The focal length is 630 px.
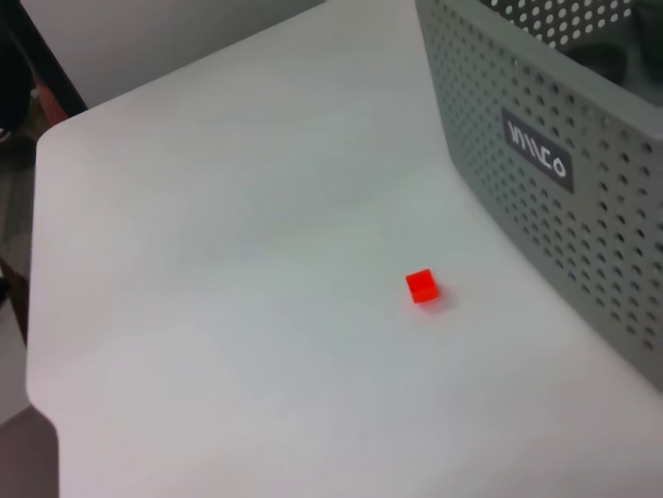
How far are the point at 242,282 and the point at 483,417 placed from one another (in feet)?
0.648

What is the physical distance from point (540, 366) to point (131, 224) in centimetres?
35.9

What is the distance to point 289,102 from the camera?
599mm

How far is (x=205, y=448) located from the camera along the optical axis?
359 millimetres

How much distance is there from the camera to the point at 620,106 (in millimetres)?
212

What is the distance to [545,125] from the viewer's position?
0.268 m

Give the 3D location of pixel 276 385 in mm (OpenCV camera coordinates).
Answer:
(-37, 79, 374)

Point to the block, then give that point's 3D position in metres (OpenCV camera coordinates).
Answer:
[422,286], at (0.051, 0.020, 0.375)

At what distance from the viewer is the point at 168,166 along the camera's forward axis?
58.5 cm

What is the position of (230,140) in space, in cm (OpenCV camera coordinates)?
(-9.9, -10.4, 58.3)

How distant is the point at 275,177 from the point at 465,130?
19.2 centimetres

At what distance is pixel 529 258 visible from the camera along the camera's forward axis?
0.371m

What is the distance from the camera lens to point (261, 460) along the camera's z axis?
343mm

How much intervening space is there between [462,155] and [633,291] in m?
0.167

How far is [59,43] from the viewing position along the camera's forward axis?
0.798 metres

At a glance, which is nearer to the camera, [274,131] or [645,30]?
[645,30]

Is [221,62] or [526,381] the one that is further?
[221,62]

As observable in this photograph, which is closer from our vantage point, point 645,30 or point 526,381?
point 526,381
